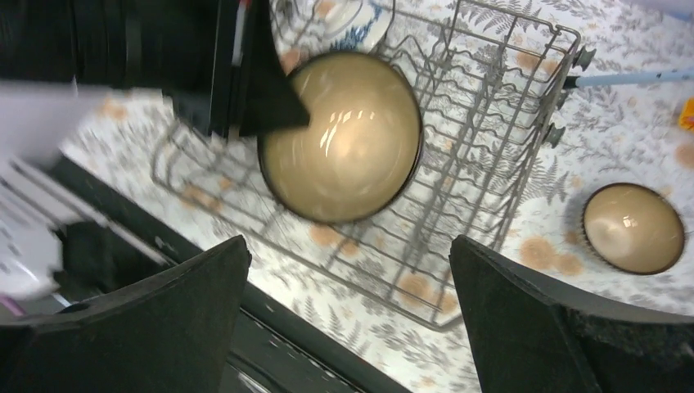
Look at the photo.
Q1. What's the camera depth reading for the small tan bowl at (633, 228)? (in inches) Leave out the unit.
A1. 17.5

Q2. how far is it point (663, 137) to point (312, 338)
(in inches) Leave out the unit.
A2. 22.6

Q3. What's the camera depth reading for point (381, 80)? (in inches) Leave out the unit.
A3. 9.8

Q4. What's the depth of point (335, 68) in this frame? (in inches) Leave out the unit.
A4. 10.1

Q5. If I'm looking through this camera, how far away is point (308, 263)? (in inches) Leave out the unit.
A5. 19.4

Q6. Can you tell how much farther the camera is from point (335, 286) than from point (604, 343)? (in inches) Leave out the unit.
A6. 16.7

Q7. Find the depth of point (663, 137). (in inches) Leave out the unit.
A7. 19.9

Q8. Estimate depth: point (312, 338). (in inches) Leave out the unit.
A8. 18.4

